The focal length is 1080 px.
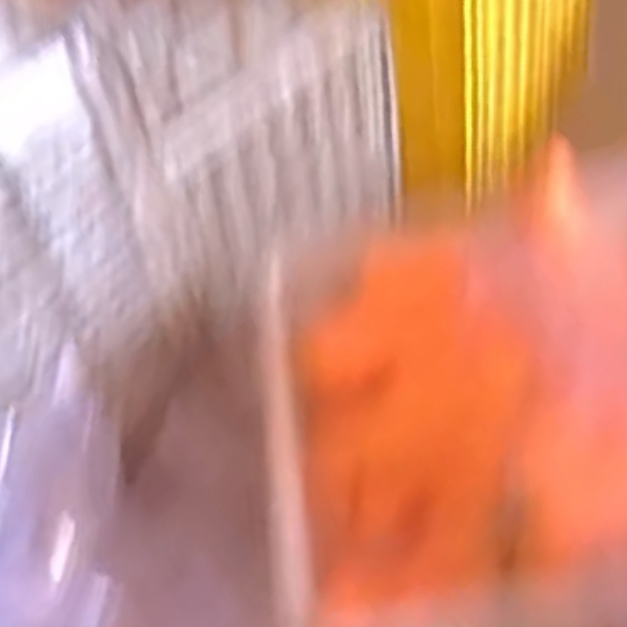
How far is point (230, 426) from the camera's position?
0.924m

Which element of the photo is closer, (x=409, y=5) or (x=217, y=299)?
(x=217, y=299)

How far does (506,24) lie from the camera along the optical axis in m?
1.156

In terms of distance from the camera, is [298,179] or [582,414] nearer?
[582,414]

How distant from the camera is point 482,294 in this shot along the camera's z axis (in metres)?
0.845

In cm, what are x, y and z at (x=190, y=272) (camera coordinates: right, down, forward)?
(-10.2, -3.5, 91.7)

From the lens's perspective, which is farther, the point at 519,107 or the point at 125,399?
the point at 519,107

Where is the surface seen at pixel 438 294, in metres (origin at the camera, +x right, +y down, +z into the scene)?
(0.100, -0.015, 0.859)

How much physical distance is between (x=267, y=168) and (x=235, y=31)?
0.124 m

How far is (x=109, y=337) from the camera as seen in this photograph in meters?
0.834

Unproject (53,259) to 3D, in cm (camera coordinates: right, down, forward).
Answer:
(-17.6, -3.8, 75.8)

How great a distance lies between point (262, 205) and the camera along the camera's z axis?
99.1cm

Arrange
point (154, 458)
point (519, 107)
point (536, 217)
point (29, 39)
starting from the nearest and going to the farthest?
point (29, 39)
point (536, 217)
point (154, 458)
point (519, 107)

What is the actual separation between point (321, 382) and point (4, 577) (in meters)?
0.286

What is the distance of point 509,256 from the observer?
83.7cm

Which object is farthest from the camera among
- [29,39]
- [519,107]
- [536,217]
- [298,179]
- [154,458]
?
[519,107]

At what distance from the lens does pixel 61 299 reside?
77.4 centimetres

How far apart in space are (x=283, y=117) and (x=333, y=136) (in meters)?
0.094

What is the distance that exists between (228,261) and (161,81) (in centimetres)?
17.2

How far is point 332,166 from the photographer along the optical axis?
42.17 inches

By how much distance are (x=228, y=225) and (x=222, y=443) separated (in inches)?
7.32

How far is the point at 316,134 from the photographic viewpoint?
3.340 feet

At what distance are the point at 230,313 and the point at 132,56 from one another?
9.51 inches
